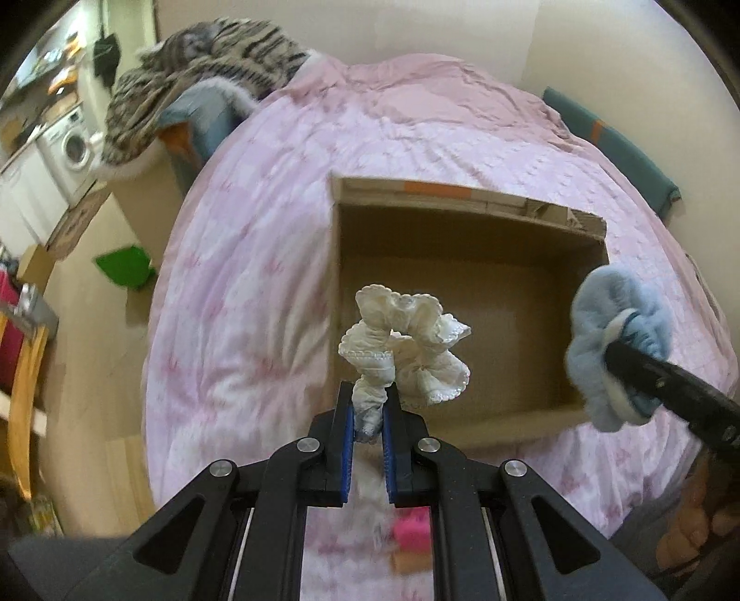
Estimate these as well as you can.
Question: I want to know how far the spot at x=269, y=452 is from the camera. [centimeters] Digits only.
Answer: 23.5

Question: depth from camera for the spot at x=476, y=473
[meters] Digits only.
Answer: 0.066

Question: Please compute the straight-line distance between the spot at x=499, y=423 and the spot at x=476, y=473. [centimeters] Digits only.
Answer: 20.2

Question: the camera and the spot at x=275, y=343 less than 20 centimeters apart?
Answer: nope

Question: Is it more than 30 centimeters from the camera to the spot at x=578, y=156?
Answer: yep

